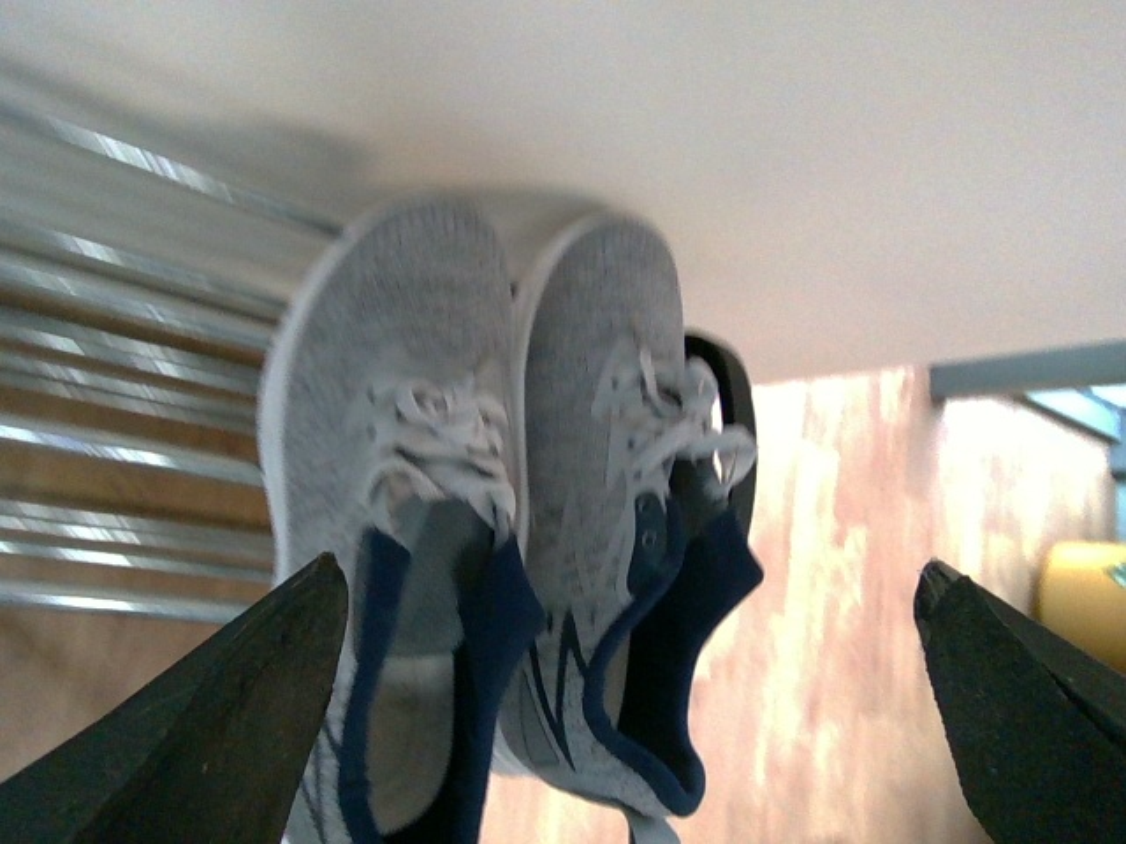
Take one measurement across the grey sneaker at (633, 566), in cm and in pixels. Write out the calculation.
True size ~ 24.0 cm
Edges: (624, 807), (647, 227)
Size in the image = sqrt((647 - 624)**2 + (807 - 227)**2) = 580 px
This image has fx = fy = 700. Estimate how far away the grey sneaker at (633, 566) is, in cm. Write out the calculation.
Distance = focal length * true size / size in the image = 700 * 24.0 / 580 = 29.0 cm
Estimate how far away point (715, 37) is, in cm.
21.8
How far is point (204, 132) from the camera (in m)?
0.31
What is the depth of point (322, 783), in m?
0.20
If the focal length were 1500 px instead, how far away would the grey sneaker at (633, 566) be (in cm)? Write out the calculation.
Distance = focal length * true size / size in the image = 1500 * 24.0 / 580 = 62.1 cm
